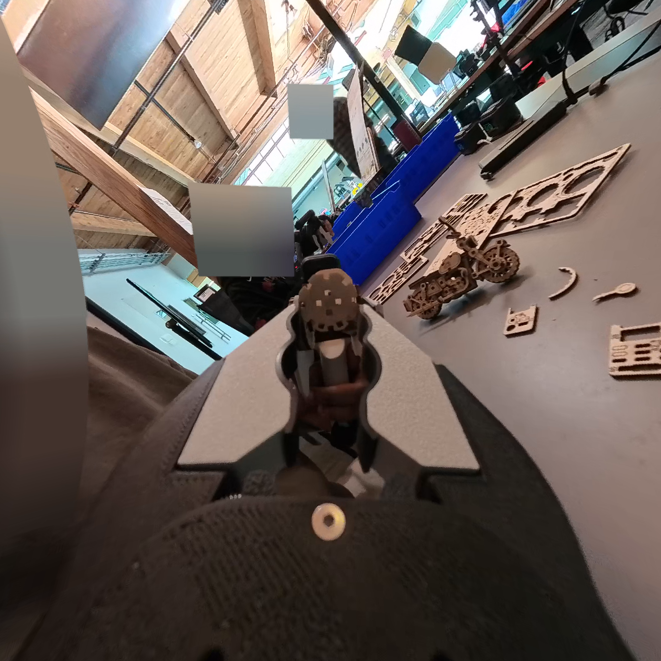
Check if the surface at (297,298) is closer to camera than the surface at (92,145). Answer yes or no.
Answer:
Yes
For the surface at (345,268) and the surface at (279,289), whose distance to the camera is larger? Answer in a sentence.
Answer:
That's the surface at (279,289).
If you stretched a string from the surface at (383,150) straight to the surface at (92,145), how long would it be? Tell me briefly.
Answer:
Best guess: 1841 millimetres.
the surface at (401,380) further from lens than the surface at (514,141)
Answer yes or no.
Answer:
No
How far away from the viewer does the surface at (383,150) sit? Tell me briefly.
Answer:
Approximately 1287 millimetres.
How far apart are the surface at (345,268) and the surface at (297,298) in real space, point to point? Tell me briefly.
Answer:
Looks like 537 millimetres.
